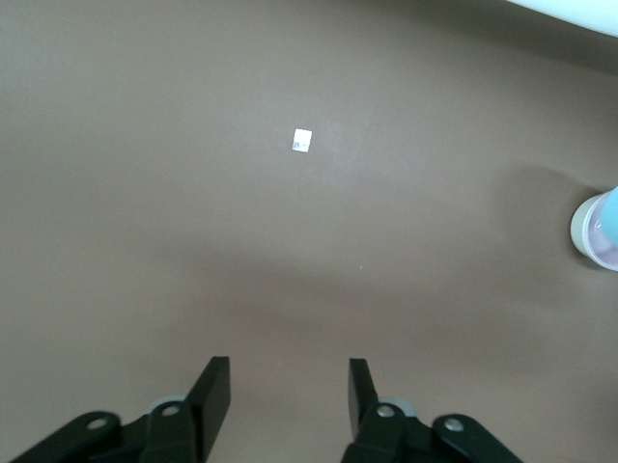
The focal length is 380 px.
How far must I push the gripper forward so the fingertips line up with the small white tag? Answer: Around 40.1 centimetres
In the tool frame, what's the up-or-down component of the offset to the small white tag from the tool axis? Answer: 16.2 centimetres up
